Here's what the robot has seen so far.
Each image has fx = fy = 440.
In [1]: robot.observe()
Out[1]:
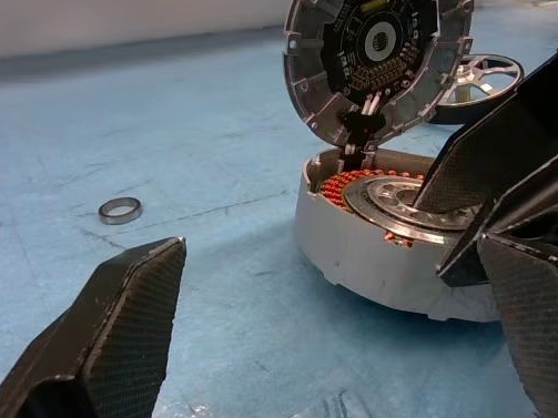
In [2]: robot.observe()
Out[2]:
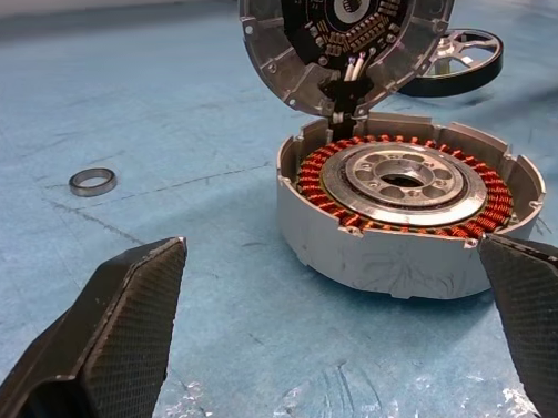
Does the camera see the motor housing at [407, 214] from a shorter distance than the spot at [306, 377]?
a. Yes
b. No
b
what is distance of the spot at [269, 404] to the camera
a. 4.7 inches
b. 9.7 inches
a
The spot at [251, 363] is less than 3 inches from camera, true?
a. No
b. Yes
a
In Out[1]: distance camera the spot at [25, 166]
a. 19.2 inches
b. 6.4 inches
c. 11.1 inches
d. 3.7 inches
c
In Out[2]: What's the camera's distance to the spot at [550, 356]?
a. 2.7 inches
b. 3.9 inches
a
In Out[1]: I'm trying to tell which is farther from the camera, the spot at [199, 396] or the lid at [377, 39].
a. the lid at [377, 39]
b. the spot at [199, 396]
a
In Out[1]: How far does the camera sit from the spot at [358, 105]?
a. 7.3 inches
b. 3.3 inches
a
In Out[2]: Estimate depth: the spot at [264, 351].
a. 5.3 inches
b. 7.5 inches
a
